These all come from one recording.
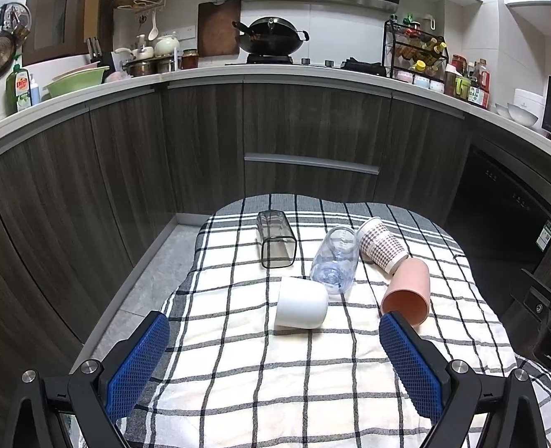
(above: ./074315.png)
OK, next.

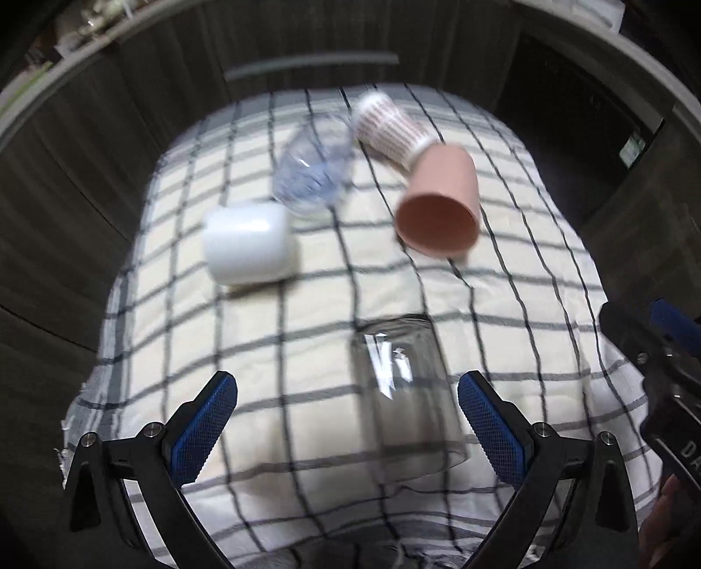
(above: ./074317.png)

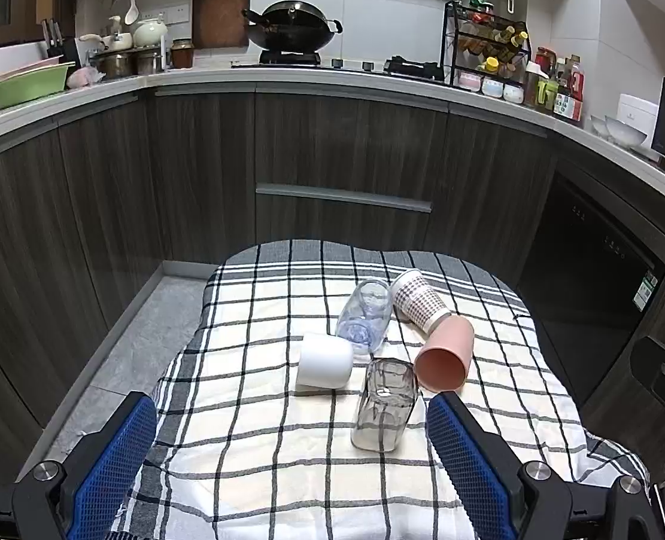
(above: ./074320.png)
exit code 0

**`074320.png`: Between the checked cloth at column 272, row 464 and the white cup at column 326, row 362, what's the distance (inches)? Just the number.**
5.3

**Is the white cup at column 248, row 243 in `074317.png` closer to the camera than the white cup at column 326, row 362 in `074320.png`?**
Yep

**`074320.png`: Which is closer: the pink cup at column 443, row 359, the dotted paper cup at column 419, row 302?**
pink cup

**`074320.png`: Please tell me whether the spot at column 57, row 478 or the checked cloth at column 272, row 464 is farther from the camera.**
checked cloth at column 272, row 464

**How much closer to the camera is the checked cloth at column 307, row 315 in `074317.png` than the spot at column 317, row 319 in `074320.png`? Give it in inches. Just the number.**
13.8

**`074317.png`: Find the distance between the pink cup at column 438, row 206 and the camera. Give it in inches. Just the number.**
8.4

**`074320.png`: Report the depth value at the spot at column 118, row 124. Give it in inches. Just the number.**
35.5

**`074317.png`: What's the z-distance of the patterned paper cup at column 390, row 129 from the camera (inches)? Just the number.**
9.9

